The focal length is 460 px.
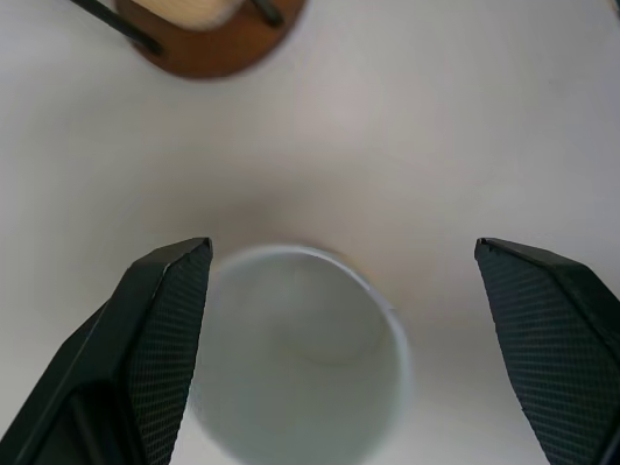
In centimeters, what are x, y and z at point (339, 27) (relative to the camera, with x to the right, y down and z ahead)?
(1.5, -10.5, 23.2)

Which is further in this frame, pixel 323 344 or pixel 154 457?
pixel 323 344

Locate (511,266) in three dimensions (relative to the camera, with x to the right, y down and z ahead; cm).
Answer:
(3.9, 0.7, 9.1)

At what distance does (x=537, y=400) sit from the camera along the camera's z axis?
0.08 metres

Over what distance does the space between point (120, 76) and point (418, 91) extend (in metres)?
0.17

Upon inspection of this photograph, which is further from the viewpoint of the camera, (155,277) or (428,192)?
(428,192)

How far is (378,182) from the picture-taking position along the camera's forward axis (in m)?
0.23

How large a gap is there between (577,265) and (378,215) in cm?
15.8

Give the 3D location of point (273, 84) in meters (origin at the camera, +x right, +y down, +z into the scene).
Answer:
(-0.019, -0.078, 0.240)

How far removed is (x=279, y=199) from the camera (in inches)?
9.61

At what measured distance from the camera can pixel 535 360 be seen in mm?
81

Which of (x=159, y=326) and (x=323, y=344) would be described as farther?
(x=323, y=344)

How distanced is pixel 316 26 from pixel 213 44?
0.06m

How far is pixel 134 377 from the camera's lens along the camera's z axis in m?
0.06

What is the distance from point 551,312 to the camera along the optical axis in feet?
0.25

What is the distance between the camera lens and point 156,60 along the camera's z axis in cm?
24.7

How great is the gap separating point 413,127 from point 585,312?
6.85 inches

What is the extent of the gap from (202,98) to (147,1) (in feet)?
0.20

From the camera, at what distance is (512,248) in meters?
0.09

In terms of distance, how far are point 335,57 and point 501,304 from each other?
17.6 centimetres

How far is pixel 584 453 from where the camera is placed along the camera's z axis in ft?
0.23
